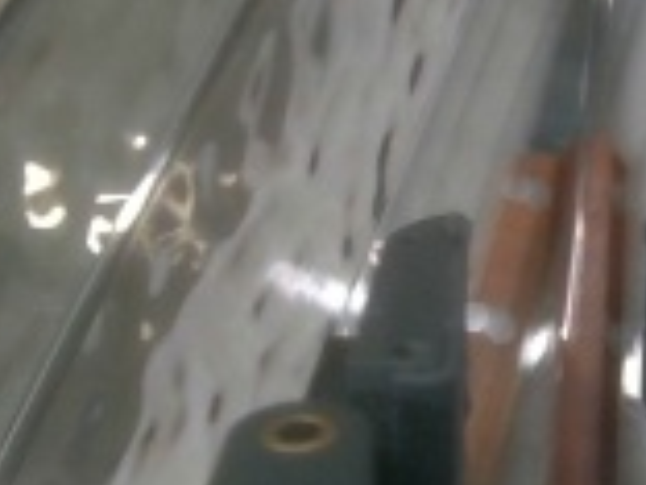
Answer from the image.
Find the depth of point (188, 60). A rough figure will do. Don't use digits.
Seven inches.
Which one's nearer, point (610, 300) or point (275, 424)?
Point (275, 424).
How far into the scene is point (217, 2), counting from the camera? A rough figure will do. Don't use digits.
Seven inches.
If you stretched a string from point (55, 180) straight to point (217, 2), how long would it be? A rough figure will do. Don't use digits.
Two inches.
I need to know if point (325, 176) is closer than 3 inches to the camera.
Nope.
